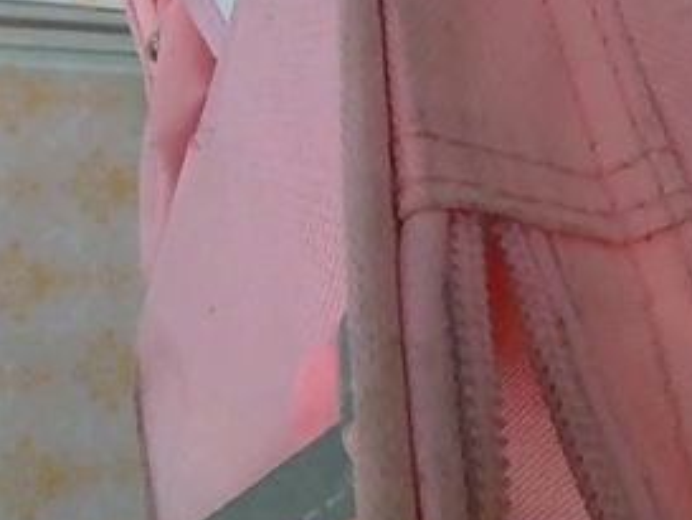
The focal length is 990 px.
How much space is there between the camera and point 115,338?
2.500ft

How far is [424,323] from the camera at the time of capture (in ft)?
0.282

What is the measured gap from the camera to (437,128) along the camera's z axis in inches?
3.70

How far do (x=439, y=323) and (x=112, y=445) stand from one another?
0.692 m

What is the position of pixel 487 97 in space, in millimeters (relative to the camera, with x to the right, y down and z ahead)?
(15, -17, 101)

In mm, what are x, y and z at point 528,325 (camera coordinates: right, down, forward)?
(18, 6, 97)

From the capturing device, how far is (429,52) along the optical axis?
9.7 cm

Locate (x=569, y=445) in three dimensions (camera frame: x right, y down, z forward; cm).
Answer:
(2.2, 1.8, 9.7)

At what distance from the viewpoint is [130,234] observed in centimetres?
78.3

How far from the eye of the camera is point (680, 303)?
4.09 inches

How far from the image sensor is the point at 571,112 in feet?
0.361

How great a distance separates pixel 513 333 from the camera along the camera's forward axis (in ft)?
0.322

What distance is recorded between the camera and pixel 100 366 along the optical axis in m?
0.753

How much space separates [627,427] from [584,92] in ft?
0.127

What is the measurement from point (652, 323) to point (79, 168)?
720 mm
